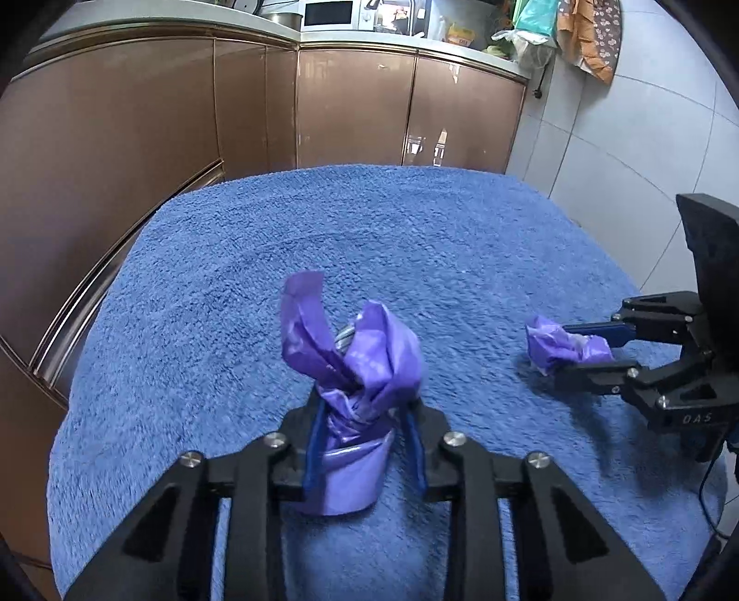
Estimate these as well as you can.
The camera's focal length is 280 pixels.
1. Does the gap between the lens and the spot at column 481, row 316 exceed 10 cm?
yes
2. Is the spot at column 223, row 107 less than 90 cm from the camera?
yes
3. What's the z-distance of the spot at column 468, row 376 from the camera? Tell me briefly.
Close to 14.9 cm.
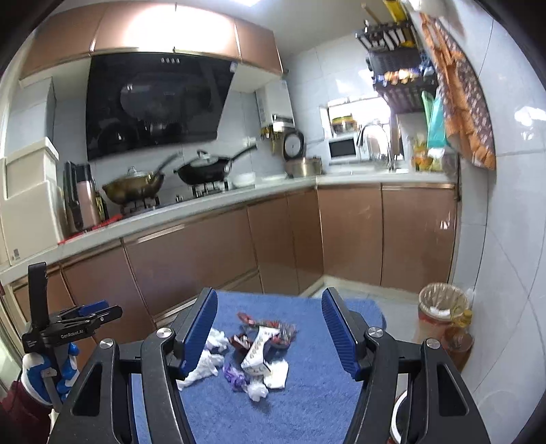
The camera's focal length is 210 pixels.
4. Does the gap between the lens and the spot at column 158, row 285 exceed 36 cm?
yes
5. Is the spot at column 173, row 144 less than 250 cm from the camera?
yes
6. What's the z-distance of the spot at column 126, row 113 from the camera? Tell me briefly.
Close to 80.6 cm.
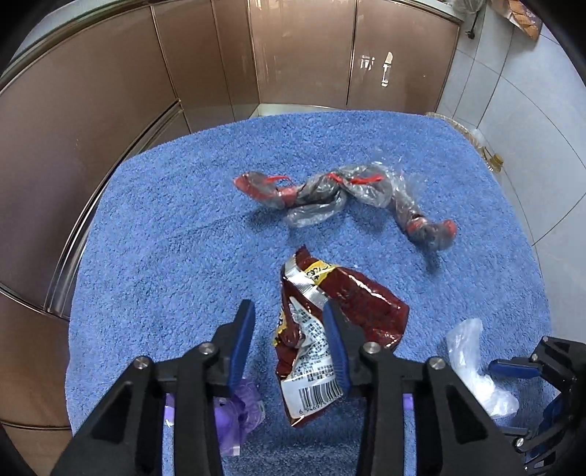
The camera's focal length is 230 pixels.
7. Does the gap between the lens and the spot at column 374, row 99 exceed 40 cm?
yes
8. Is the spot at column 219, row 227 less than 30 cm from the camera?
yes
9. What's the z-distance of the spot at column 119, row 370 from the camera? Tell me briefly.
Close to 13.1 cm.
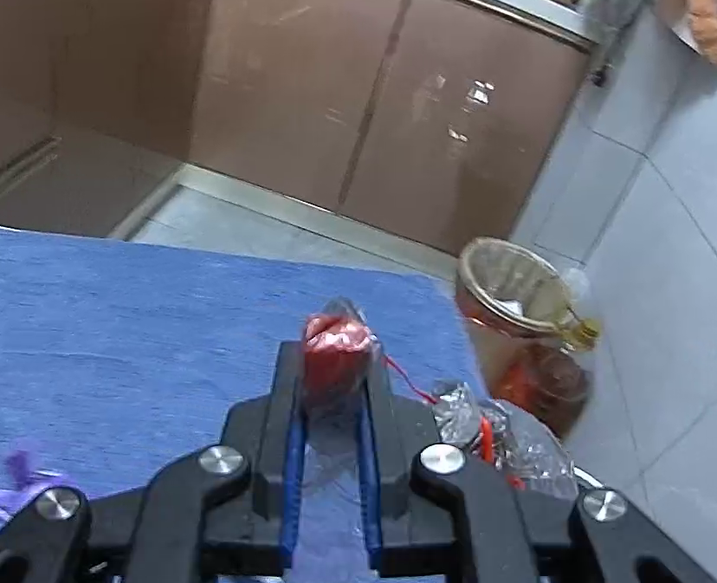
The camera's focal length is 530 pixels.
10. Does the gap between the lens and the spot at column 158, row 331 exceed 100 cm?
no
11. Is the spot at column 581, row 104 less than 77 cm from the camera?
no
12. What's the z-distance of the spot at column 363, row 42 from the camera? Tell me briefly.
Close to 112.6 cm.
